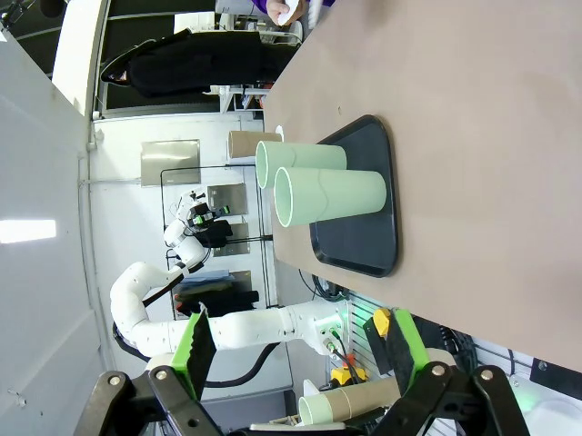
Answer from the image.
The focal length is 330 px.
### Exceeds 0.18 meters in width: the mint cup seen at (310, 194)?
no

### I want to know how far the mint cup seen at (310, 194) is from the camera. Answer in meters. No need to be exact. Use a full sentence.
In this image, the depth of the mint cup seen at (310, 194) is roughly 0.44 meters.

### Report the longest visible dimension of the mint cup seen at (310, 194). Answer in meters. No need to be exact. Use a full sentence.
Judging from the image, the mint cup seen at (310, 194) is about 0.17 meters long.

